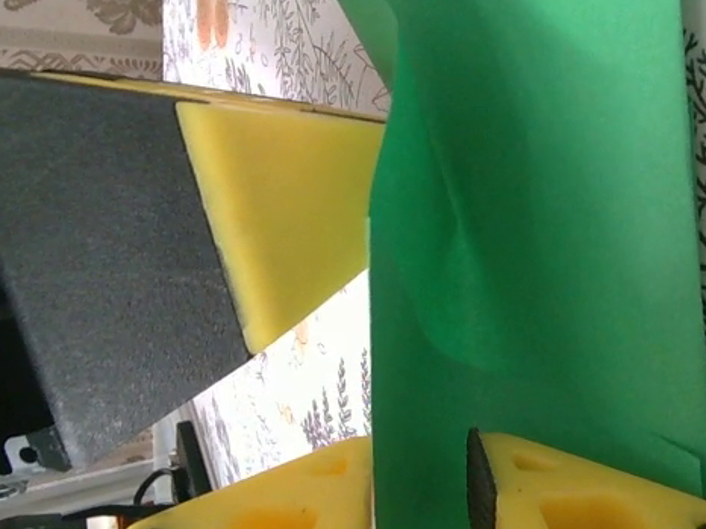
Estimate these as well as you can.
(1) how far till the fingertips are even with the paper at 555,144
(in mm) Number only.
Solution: 12
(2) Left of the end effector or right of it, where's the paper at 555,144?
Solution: right
